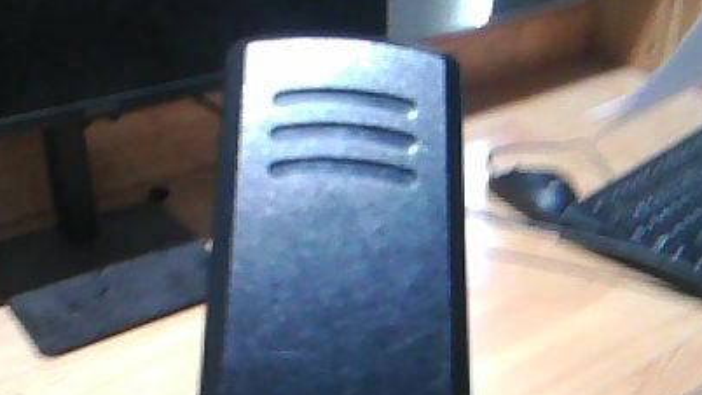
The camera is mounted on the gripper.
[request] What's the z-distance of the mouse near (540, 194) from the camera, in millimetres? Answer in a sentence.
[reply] From the lens, the mouse near (540, 194) is about 790 mm away.
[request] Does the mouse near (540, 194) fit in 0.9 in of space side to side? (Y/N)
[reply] N.
